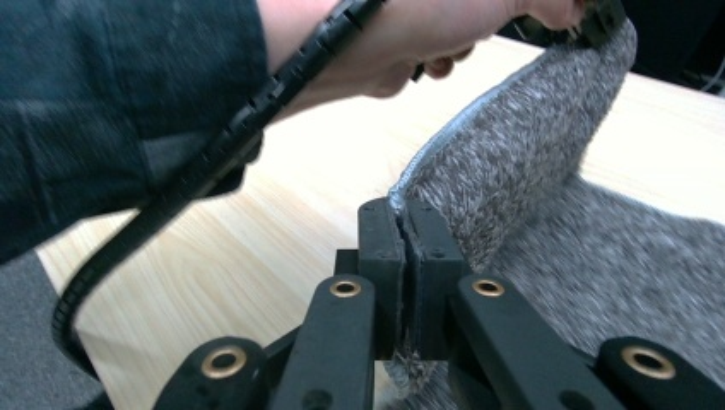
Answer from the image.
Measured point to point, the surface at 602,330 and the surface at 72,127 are 27cm apart.
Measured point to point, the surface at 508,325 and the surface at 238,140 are 10cm apart.
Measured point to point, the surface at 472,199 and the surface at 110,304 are 23cm apart.
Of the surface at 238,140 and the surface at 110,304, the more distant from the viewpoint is the surface at 110,304.
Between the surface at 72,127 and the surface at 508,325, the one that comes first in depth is the surface at 508,325.
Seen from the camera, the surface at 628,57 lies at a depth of 21cm.
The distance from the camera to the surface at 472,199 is 15cm.
